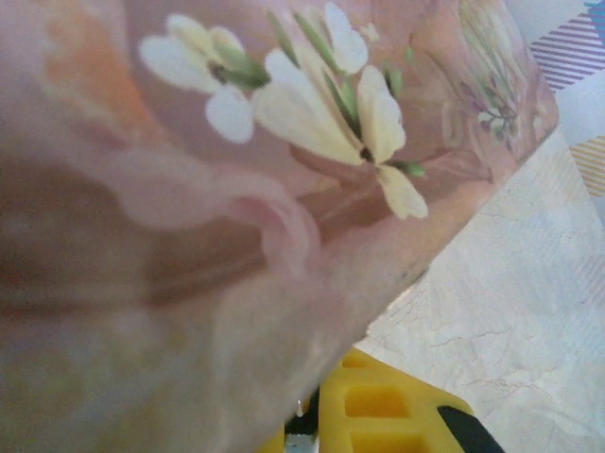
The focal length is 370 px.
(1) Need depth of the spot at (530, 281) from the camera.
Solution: It's about 29.0 centimeters away.
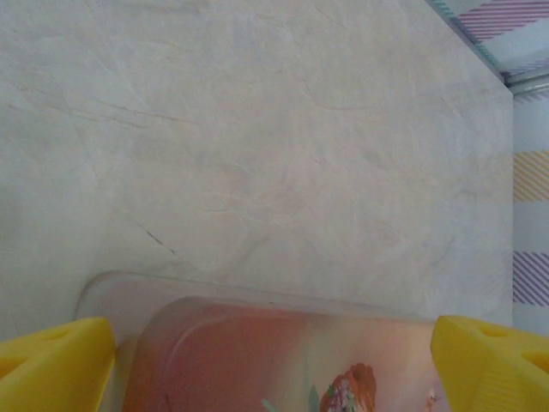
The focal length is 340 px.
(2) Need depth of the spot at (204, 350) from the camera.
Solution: It's about 7.9 centimeters away.
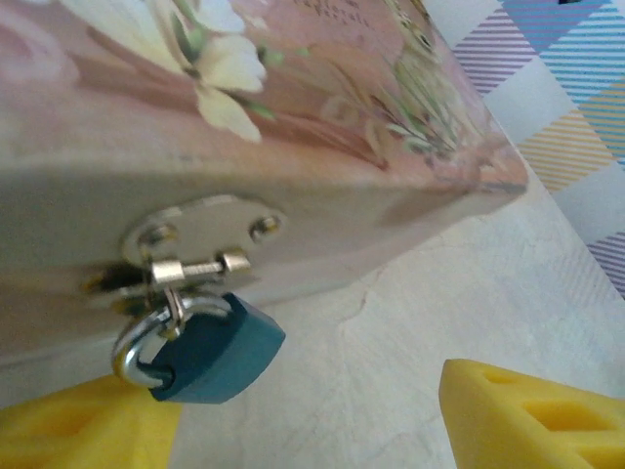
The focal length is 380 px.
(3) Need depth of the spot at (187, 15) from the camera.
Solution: It's about 5.6 centimeters away.
